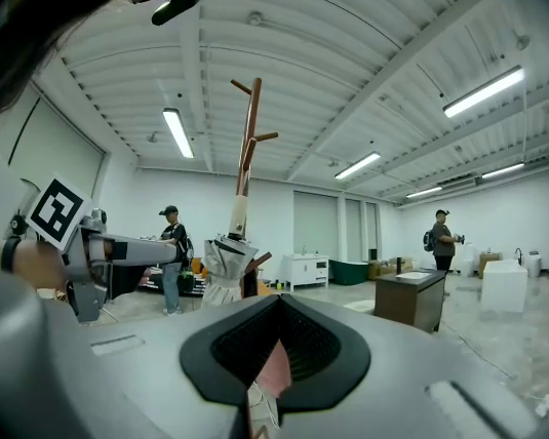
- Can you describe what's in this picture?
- A wide-angle view of a large white room shows a wooden stand with pegs, two people in dark caps, a desk, a white cabinet and part of a robotic device in the foreground.
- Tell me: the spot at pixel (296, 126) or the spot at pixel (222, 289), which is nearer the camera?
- The spot at pixel (222, 289)
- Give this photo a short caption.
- Robot gripper's view of a workshop
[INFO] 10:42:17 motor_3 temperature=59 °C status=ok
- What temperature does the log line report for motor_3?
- The log line reports a temperature of 59 °C for motor_3.
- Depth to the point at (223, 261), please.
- 0.30 m
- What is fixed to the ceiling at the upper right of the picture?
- A long, lit light fixture
